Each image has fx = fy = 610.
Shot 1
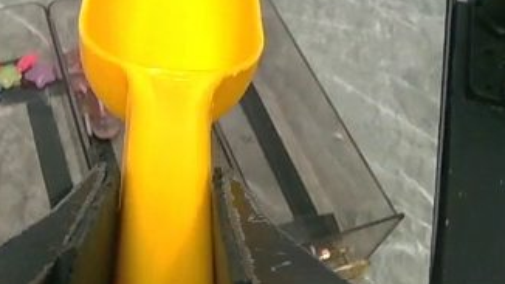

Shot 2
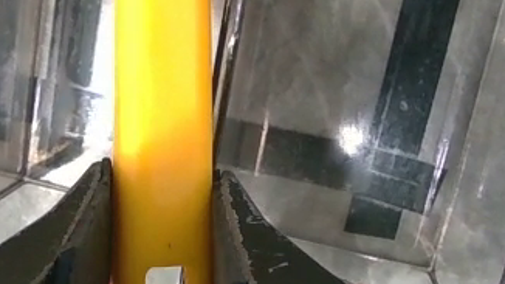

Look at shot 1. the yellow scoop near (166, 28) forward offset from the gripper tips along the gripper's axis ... 8.2cm.
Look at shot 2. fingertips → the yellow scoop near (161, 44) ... 3.5cm.
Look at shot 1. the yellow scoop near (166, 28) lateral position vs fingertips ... 0.5cm left.
